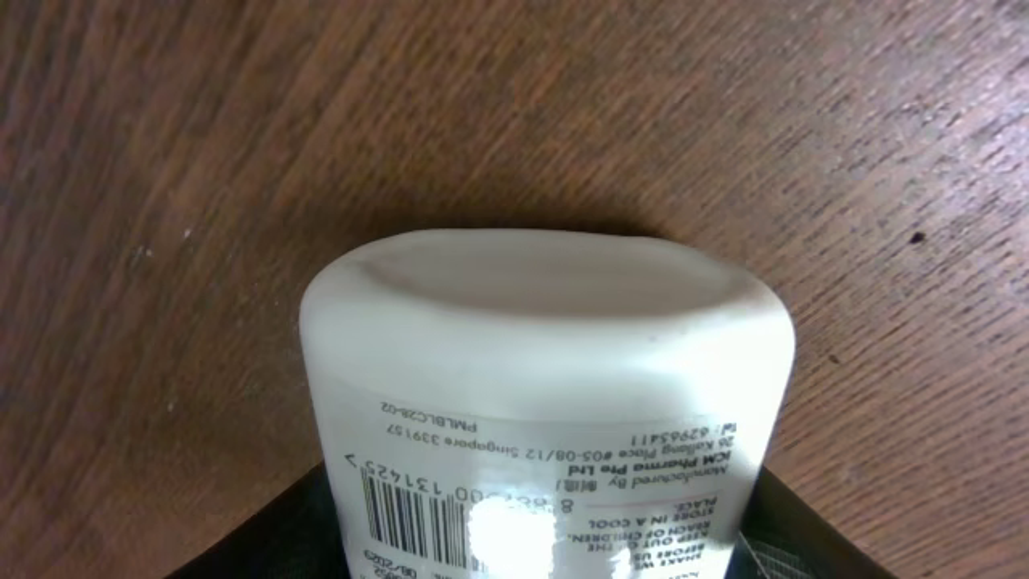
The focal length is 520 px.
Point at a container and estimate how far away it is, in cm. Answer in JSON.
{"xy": [549, 367], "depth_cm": 5.4}
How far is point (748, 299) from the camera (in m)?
0.062
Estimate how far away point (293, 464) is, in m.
0.110
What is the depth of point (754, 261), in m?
0.080
